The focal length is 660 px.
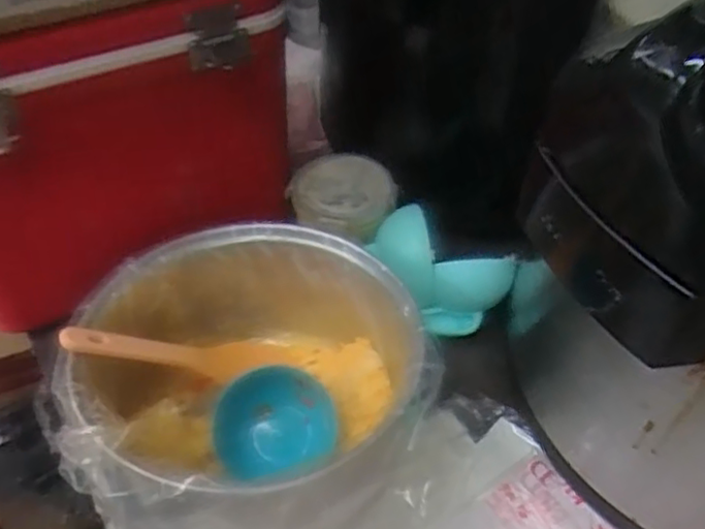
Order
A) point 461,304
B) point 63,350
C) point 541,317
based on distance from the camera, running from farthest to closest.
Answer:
point 461,304, point 541,317, point 63,350

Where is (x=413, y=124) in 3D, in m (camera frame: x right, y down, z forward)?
(0.065, -0.148, 0.704)

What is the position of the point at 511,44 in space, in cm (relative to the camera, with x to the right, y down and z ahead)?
(14.3, -19.7, 59.5)

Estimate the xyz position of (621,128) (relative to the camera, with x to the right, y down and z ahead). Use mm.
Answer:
(114, -57, 280)

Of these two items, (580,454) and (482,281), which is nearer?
(580,454)

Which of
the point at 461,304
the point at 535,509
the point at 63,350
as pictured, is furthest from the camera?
the point at 461,304

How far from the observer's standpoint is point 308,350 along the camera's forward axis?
23.86 inches

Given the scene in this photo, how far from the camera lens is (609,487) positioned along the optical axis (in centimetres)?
49.5

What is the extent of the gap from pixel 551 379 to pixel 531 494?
0.095m

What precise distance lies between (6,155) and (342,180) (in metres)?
0.298

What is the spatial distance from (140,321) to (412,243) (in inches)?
9.46

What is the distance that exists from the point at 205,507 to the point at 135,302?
20.7 centimetres

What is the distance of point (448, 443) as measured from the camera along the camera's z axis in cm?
54.3

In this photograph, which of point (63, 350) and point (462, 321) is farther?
point (462, 321)

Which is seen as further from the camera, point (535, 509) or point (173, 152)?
point (173, 152)

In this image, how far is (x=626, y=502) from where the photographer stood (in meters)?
0.490

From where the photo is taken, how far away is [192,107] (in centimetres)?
54.5

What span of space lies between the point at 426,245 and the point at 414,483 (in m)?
0.201

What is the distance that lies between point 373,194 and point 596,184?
1.207 feet

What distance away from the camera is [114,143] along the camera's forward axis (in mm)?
537

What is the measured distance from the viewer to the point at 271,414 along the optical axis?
0.533 meters

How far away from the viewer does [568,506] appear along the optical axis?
509 mm

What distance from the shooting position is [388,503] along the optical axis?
0.491 m
